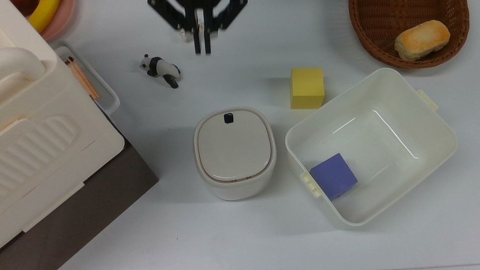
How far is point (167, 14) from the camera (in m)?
0.591
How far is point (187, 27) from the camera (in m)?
0.606
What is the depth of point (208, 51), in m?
0.637
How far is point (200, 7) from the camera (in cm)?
58.7
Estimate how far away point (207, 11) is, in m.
0.585
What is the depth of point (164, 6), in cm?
58.5
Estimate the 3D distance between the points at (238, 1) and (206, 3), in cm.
4.1
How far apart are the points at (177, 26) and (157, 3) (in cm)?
4.2
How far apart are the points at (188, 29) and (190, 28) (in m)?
0.004
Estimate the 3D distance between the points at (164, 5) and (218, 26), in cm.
7.5
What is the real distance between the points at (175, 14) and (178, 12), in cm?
0.6
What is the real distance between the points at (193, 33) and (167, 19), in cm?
4.0
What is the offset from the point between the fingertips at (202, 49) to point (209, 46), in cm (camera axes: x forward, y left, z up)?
-1.1, -1.2, 0.3
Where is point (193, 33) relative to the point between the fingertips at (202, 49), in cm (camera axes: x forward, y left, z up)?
-3.2, 0.8, 1.9
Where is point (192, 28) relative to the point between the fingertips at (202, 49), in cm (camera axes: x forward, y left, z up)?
-4.1, 0.8, 2.4
